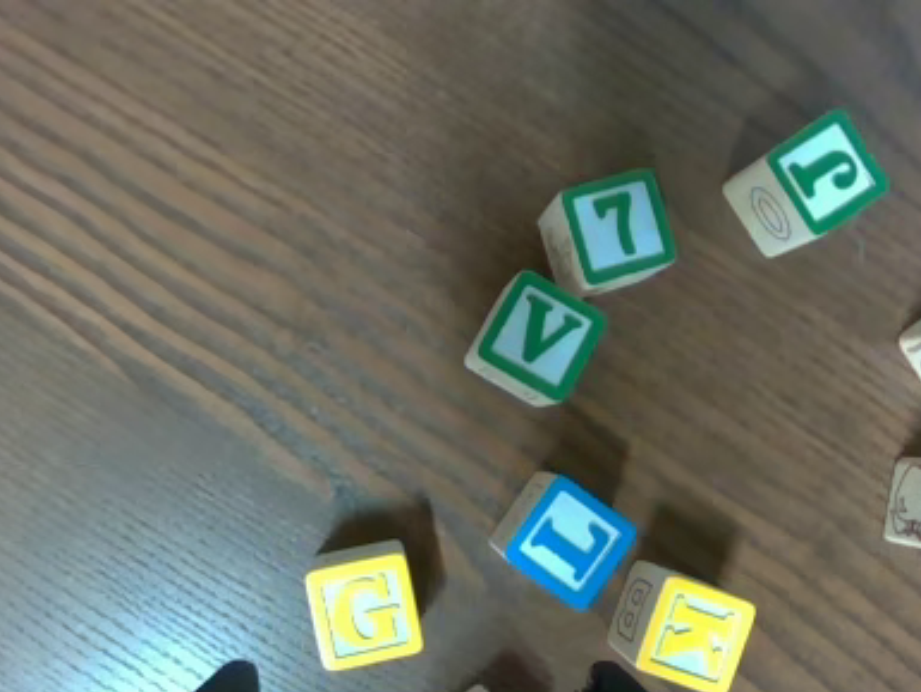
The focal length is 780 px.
The width of the yellow block located at [702, 618] is 1.1 inches.
Measured across, the yellow cube located at [367, 623] comes to 1.2 inches.
The true width of the blue block located at [575, 539] is 1.2 inches.
The distance from the camera to the blue block located at [575, 539] comes out to 9.0 inches.
Seen from the camera, the yellow block located at [702, 618] lies at a depth of 9.1 inches.
